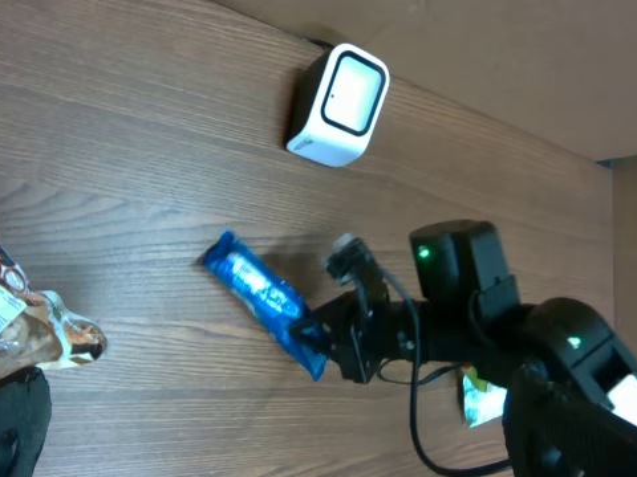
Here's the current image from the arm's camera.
Distance from the claw tips to the blue packet located at 272,298 is estimated at 14.7 inches.
